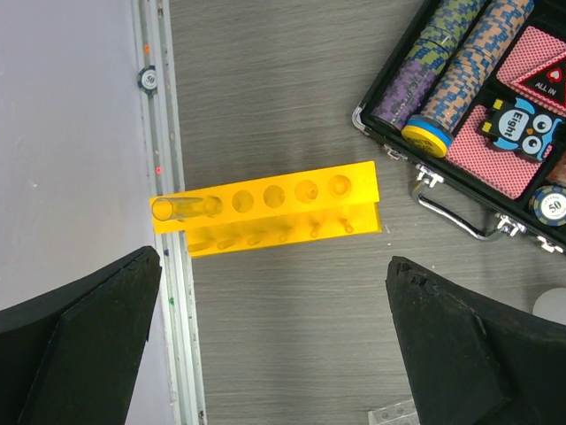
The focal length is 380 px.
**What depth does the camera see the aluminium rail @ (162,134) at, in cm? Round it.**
51 centimeters from the camera.

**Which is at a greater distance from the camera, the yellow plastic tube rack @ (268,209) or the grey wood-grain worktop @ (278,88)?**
It would be the grey wood-grain worktop.

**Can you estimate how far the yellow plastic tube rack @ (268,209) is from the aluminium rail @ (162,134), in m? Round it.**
0.22 meters or so.

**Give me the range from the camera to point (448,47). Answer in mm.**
Maybe 387 millimeters.

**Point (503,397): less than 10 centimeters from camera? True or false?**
true

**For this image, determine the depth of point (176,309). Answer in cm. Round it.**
50 centimeters or so.

